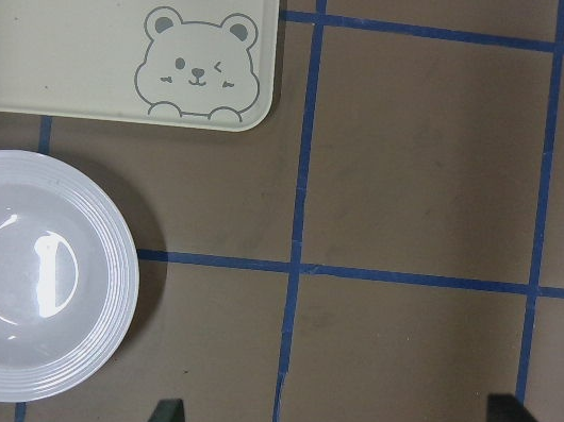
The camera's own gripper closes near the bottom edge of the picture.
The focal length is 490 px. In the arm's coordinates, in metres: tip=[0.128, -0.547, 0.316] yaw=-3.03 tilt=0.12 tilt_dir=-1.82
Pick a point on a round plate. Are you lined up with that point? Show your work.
Round plate: pixel (46, 277)
Where the gripper would land: (295, 296)
Offset right in the picture ≈ -0.235 m
Offset up in the picture ≈ 0.022 m
Picture right, in the arm's axes = (cos(yaw), sin(yaw)) = (cos(-3.03), sin(-3.03)) = (-0.994, -0.111)
Picture up, in the arm's axes = (-sin(yaw), cos(yaw)) = (0.111, -0.994)
Move = offset right × picture right + offset up × picture up = -0.235 × (-0.994, -0.111) + 0.022 × (0.111, -0.994) = (0.236, 0.004) m
Target = tip + move = (0.128, -0.547) + (0.236, 0.004) = (0.364, -0.543) m
Length of the move = √(0.236² + 0.004²) = 0.236 m
Lined up (within 0.02 m)? 0.236 ≥ 0.02, so no
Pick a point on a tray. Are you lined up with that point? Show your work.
Tray: pixel (164, 49)
Where the gripper would land: (295, 296)
Offset right in the picture ≈ -0.122 m
Offset up in the picture ≈ 0.237 m
Picture right, in the arm's axes = (cos(yaw), sin(yaw)) = (cos(-3.03), sin(-3.03)) = (-0.994, -0.111)
Picture up, in the arm's axes = (-sin(yaw), cos(yaw)) = (0.111, -0.994)
Move = offset right × picture right + offset up × picture up = -0.122 × (-0.994, -0.111) + 0.237 × (0.111, -0.994) = (0.148, -0.222) m
Target = tip + move = (0.128, -0.547) + (0.148, -0.222) = (0.276, -0.769) m
Length of the move = √(0.148² + (-0.222)²) = 0.267 m
Lined up (within 0.02 m)? 0.267 ≥ 0.02, so no
